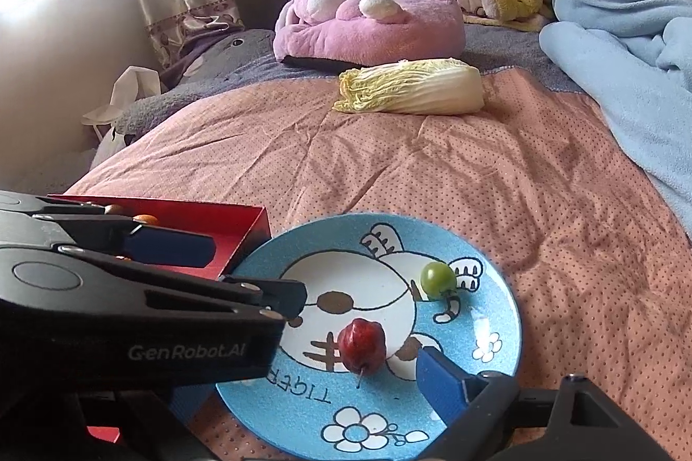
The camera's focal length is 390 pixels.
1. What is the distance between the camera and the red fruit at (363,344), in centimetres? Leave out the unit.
22.5
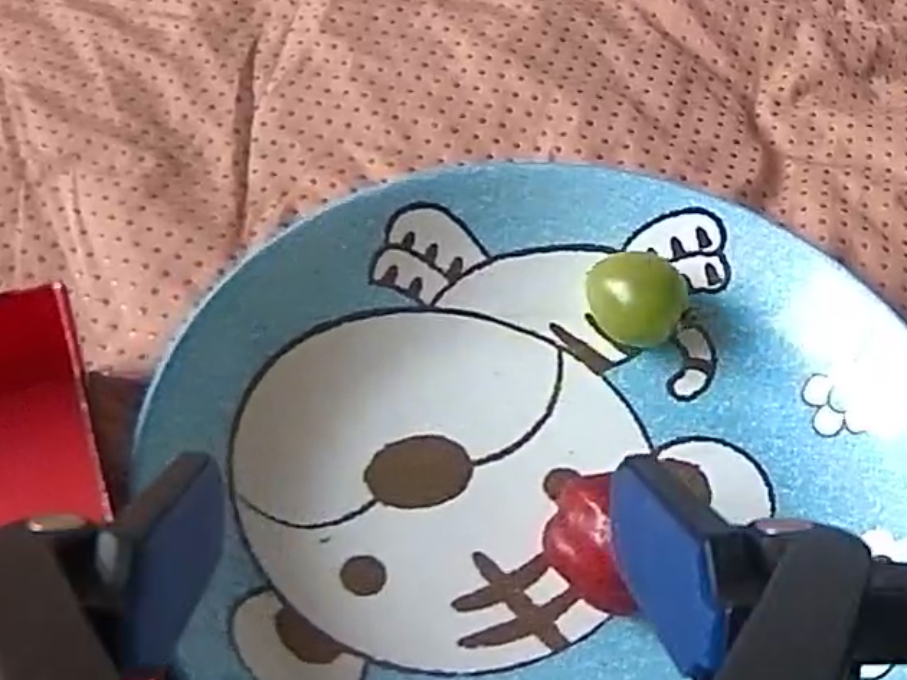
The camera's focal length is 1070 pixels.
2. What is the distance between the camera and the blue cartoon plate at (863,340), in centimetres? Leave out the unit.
27.0
